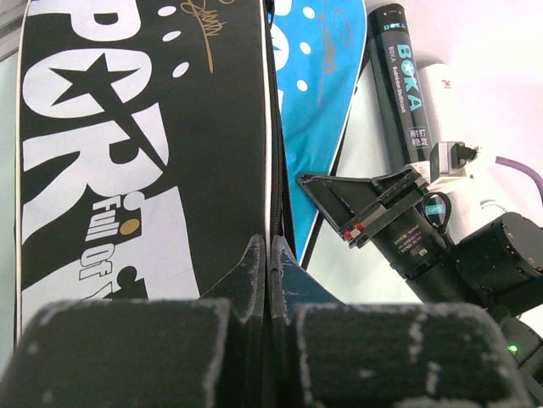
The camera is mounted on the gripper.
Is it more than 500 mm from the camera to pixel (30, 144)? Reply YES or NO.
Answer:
NO
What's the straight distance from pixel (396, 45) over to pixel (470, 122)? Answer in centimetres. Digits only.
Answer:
25.2
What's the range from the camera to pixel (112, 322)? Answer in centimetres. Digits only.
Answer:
3.4
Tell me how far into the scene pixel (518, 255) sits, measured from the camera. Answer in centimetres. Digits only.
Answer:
24.5
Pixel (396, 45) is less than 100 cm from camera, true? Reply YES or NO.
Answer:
YES
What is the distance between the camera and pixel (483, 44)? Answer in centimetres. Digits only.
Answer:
55.1
